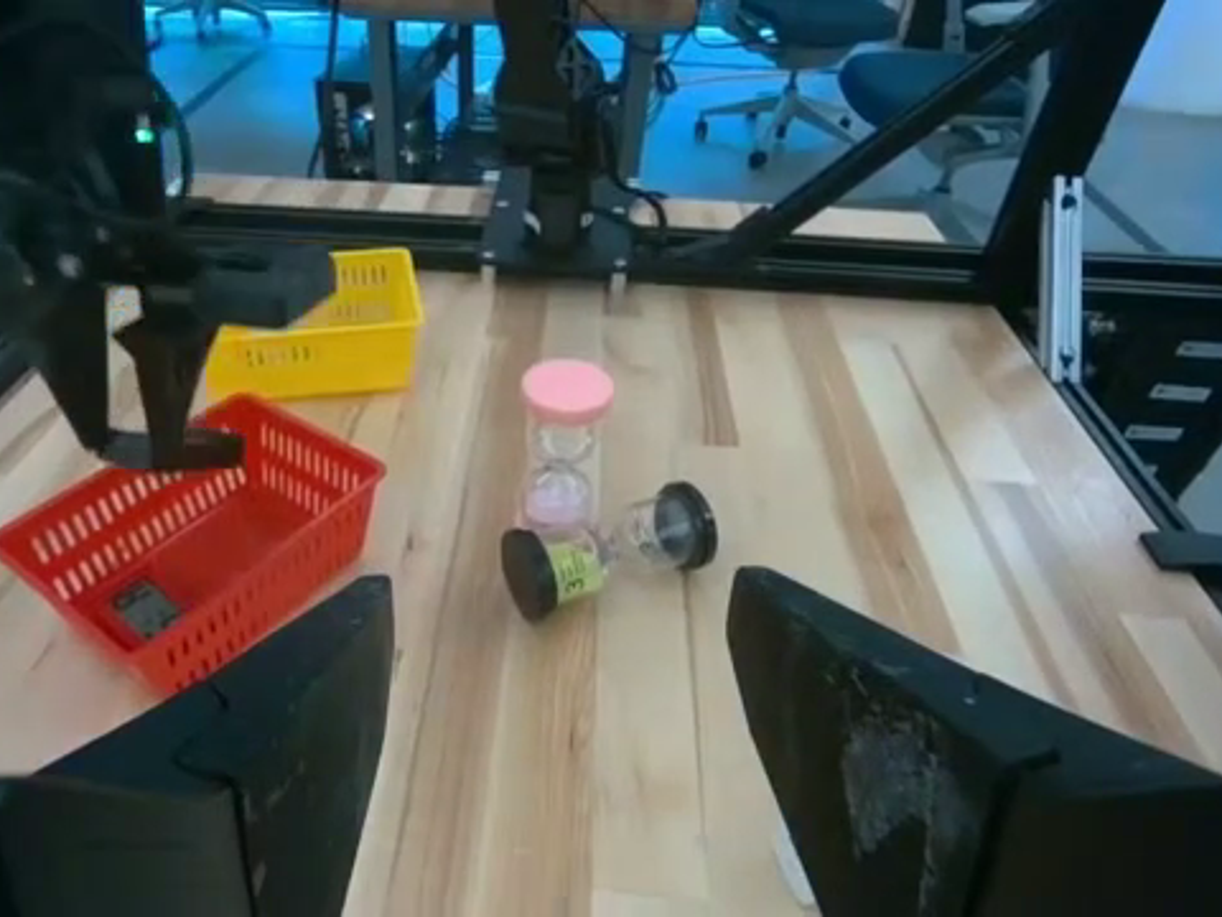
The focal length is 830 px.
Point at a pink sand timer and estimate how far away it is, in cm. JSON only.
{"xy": [568, 385], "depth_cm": 39.6}
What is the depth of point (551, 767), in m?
0.35
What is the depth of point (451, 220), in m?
0.74
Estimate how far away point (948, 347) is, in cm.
61.5
